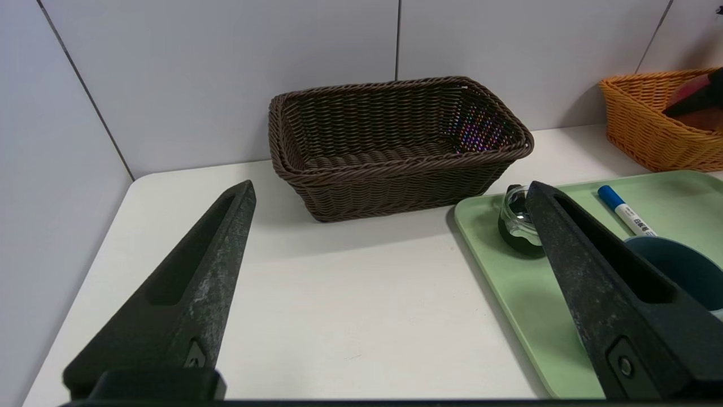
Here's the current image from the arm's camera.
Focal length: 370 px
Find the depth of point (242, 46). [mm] Approx. 456 millimetres.
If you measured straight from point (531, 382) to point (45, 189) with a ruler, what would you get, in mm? Approx. 493 millimetres.
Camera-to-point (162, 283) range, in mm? Approx. 78 millimetres.
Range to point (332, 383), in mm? Approx. 306 millimetres.
